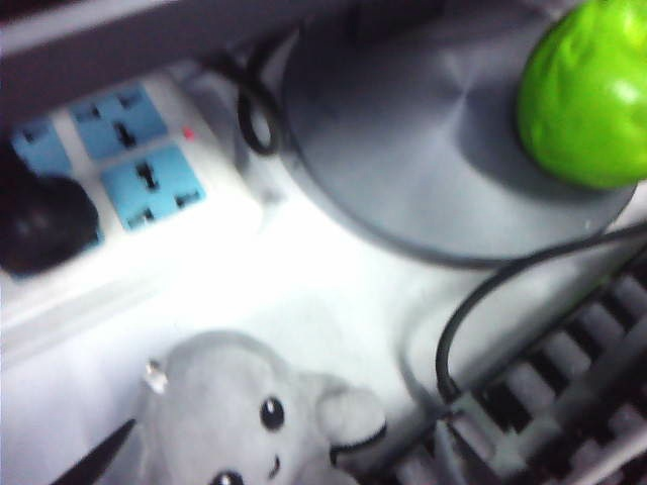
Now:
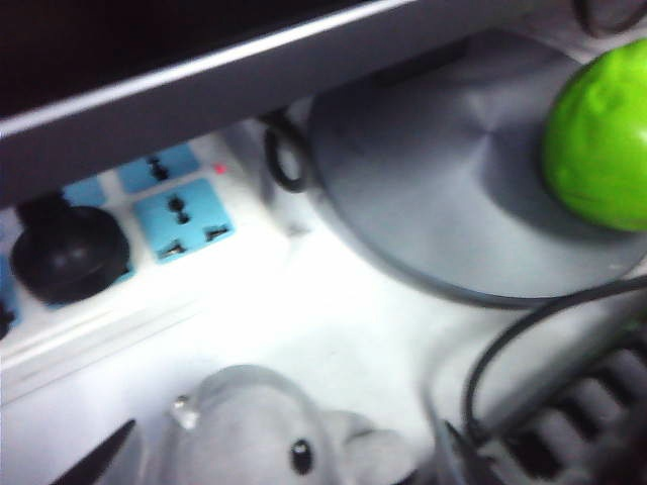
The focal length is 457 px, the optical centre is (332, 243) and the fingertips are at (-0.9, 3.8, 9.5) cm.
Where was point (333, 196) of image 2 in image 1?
[308, 161]
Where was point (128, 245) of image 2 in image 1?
[97, 213]
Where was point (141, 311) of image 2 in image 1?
[112, 281]
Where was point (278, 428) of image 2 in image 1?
[248, 387]
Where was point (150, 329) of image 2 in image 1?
[123, 300]
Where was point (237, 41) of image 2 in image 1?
out of view
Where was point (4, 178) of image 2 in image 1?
out of view
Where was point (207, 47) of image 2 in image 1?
out of view
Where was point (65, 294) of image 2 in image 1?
[32, 264]
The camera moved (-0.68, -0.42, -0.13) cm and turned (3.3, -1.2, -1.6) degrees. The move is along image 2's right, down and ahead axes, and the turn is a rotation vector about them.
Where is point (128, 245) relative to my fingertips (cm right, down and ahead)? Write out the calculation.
In image 1: (97, 213)
Lens distortion: small
With the camera's turn undone = (97, 213) rotated by (-3.3, 1.2, 1.6) degrees = (110, 233)
Disparity in x = 110 - 128 = -18 px
Pixels from centre = 110 - 332 = -222 px
Depth = (focal length × move right - pixels from centre × move ahead) / disparity = (457 × (-0.68) - (-222) × (-0.13)) / (-18) = (-310.76 - 28.86) / (-18) = -339.62 / (-18) = 18.9 cm
Right of the camera = (x - centre x) × depth / focal length = (128 - 332) × 18.9 / 457 = -8.4 cm
Down from the camera = (y - centre y) × depth / focal length = (245 - 243) × 18.9 / 457 = 0.1 cm
From the fingertips = (right, down, depth) - fingertips = (-8.4, 0.1, 18.9) - (-0.9, 3.8, 9.5) = (-7.5, -3.7, 9.4) cm
Would the fingertips close on that exact spot? no
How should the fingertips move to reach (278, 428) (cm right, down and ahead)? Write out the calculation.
In image 1: (248, 387)
Lens distortion: small
With the camera's turn undone = (248, 387) rotated by (-3.3, 1.2, 1.6) degrees = (252, 414)
Disparity in x = 252 - 278 = -26 px
Pixels from centre = 252 - 332 = -80 px
Depth = (focal length × move right - pixels from centre × move ahead) / disparity = (457 × (-0.68) - (-80) × (-0.13)) / (-26) = (-310.76 - 10.4) / (-26) = -321.16 / (-26) = 12.4 cm
Right of the camera = (x - centre x) × depth / focal length = (278 - 332) × 12.4 / 457 = -1.5 cm
Down from the camera = (y - centre y) × depth / focal length = (428 - 243) × 12.4 / 457 = 5.0 cm
From the fingertips = (right, down, depth) - fingertips = (-1.5, 5.0, 12.4) - (-0.9, 3.8, 9.5) = (-0.6, 1.2, 2.9) cm
Would the fingertips close on that exact spot? no
